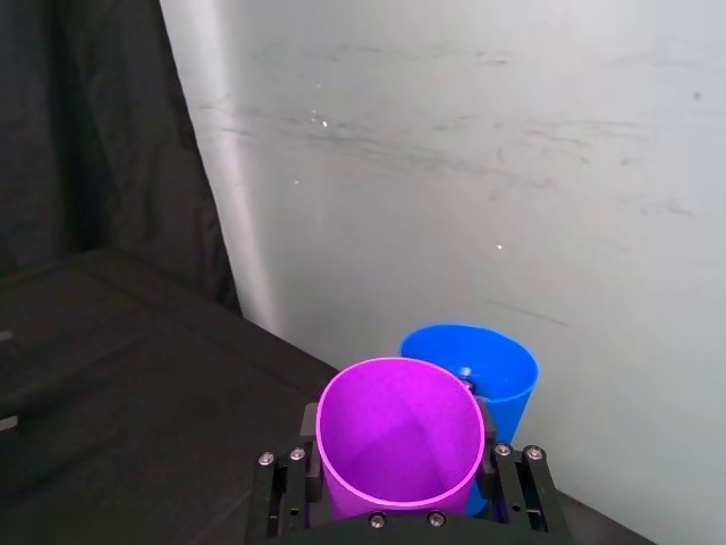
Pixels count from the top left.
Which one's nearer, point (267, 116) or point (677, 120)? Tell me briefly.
Point (677, 120), it seems.
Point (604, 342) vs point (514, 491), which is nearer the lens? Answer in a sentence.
It looks like point (514, 491) is nearer.
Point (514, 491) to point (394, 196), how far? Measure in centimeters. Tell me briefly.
Looks like 60.7 centimeters.
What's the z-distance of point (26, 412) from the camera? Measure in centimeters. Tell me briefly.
Roughly 43.1 centimeters.
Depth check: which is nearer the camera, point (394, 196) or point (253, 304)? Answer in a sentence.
Point (394, 196) is nearer.
